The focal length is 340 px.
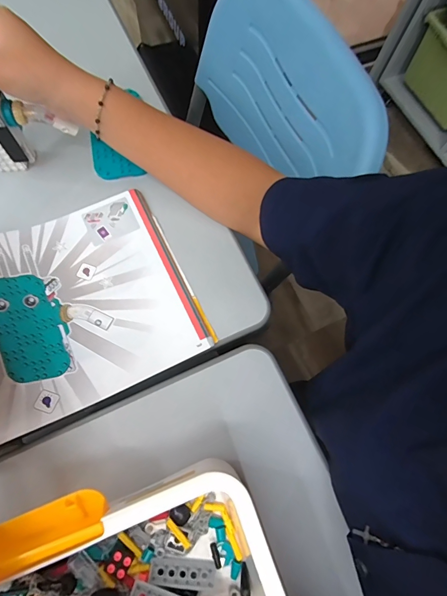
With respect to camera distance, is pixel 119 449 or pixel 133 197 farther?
pixel 133 197

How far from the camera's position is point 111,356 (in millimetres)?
312

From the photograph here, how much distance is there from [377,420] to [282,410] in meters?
0.10

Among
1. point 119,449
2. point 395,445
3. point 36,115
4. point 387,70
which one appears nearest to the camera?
point 395,445

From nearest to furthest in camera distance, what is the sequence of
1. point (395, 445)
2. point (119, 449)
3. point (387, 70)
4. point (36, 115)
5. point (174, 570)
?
point (395, 445) < point (174, 570) < point (119, 449) < point (36, 115) < point (387, 70)

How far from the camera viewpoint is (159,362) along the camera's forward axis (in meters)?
0.31

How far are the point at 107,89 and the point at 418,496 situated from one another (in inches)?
14.66

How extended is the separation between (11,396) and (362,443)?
270mm

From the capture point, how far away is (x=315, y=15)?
41.5 cm

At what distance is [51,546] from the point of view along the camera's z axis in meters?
0.20

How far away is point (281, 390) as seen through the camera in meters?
0.31

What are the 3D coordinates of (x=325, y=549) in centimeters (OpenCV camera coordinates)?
(8.1, 20.0, 28.0)

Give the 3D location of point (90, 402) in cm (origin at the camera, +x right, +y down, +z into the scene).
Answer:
(-11.5, 9.0, 29.6)

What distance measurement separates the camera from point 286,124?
0.50 metres

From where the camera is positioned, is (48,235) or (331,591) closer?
(331,591)

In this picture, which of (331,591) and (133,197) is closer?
(331,591)

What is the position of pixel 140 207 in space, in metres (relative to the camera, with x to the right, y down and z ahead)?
(-0.090, -0.098, 0.363)

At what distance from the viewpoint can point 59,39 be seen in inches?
20.11

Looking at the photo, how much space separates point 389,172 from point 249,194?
1117 millimetres

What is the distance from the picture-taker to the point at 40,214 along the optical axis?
35.5 cm

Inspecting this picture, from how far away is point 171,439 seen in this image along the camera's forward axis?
29.6 cm

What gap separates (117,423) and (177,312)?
0.11 metres

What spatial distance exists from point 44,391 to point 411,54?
1.50m
